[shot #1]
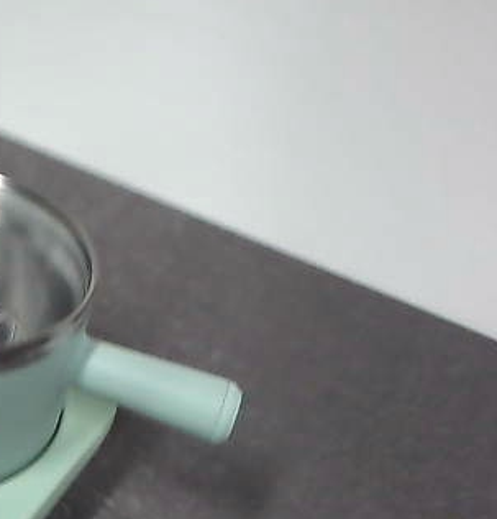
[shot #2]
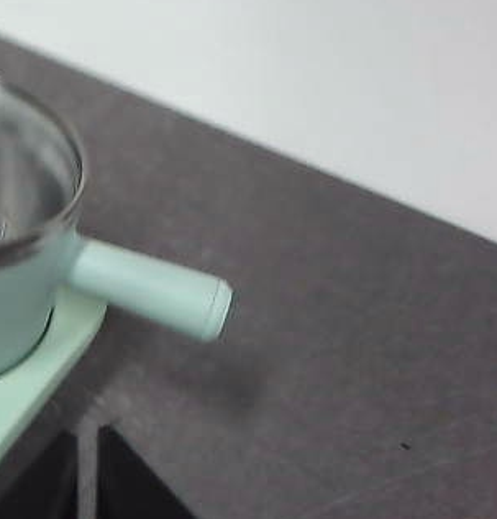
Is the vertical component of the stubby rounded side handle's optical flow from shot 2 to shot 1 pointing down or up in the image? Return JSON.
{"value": "down"}
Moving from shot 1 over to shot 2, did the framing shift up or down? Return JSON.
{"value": "down"}
